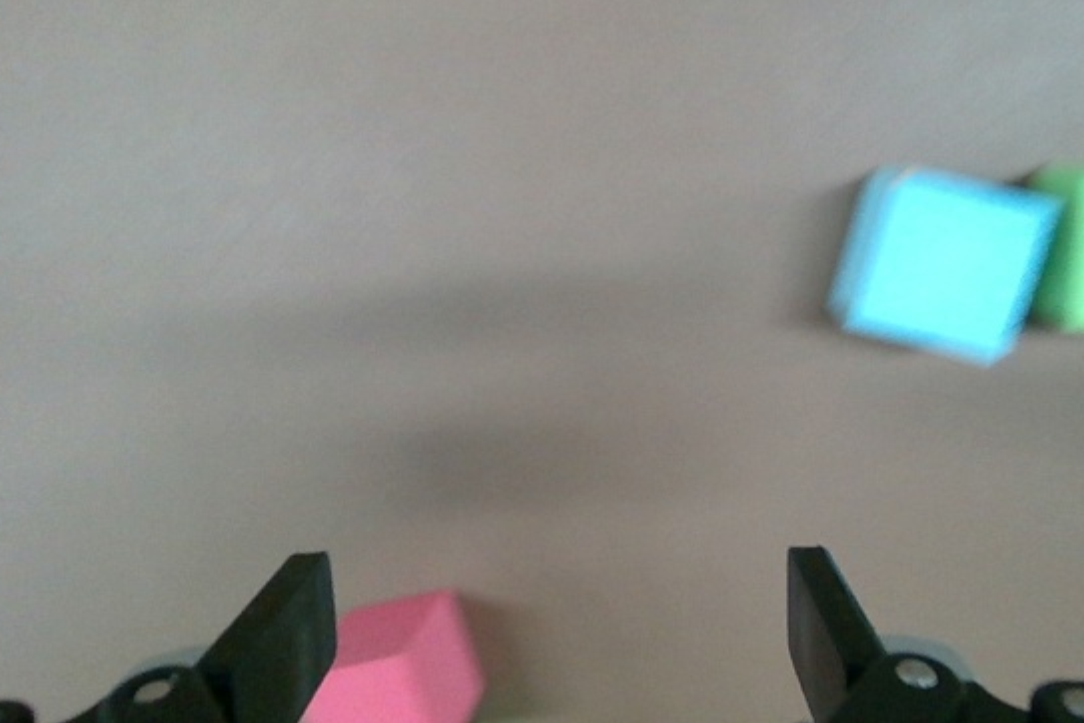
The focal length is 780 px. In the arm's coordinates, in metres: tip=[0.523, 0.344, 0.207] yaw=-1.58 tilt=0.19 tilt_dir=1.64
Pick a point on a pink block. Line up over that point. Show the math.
Pink block: pixel (402, 686)
Going straight down, the gripper lands at: (669, 345)
Gap right in the image: about -0.113 m
Gap up in the image: about -0.145 m
Image right, in the arm's axes = (cos(yaw), sin(yaw)) = (cos(-1.58), sin(-1.58)) = (-0.009, -1.000)
Image up, in the arm's axes = (-sin(yaw), cos(yaw)) = (1.000, -0.009)
Move = gap right * image right + gap up * image up = -0.113 * (-0.009, -1.000) + (-0.145) * (1.000, -0.009) = (-0.144, 0.114) m
Target = tip + move = (0.523, 0.344) + (-0.144, 0.114) = (0.379, 0.458) m
Length of the move = sqrt((-0.144)^2 + 0.114^2) = 0.184 m
Already lined up (within 0.02 m)? 0.184 >= 0.02, so no
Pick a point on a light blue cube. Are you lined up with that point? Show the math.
Light blue cube: pixel (943, 256)
Going straight down, the gripper lands at: (669, 345)
Gap right in the image: about 0.111 m
Gap up in the image: about 0.050 m
Image right, in the arm's axes = (cos(yaw), sin(yaw)) = (cos(-1.58), sin(-1.58)) = (-0.009, -1.000)
Image up, in the arm's axes = (-sin(yaw), cos(yaw)) = (1.000, -0.009)
Move = gap right * image right + gap up * image up = 0.111 * (-0.009, -1.000) + 0.050 * (1.000, -0.009) = (0.049, -0.111) m
Target = tip + move = (0.523, 0.344) + (0.049, -0.111) = (0.572, 0.233) m
Length of the move = sqrt(0.049^2 + (-0.111)^2) = 0.121 m
Lined up (within 0.02 m)? 0.121 >= 0.02, so no
